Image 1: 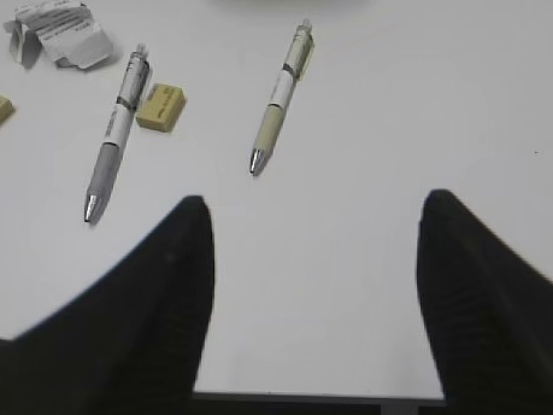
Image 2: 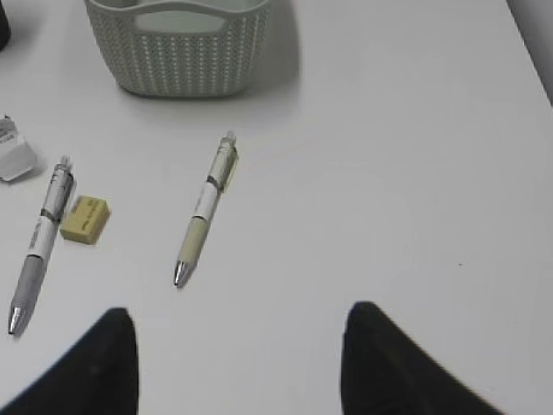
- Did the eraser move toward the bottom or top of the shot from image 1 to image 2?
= bottom
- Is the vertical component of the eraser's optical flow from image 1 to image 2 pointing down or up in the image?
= down
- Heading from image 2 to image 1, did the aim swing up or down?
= down
